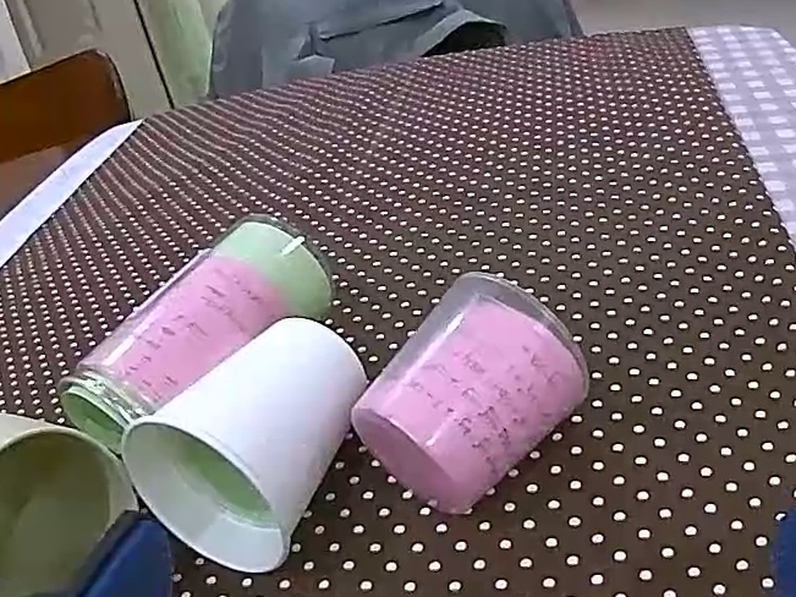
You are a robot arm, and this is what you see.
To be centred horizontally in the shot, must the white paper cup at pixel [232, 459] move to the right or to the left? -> right
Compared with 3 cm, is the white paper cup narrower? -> nope
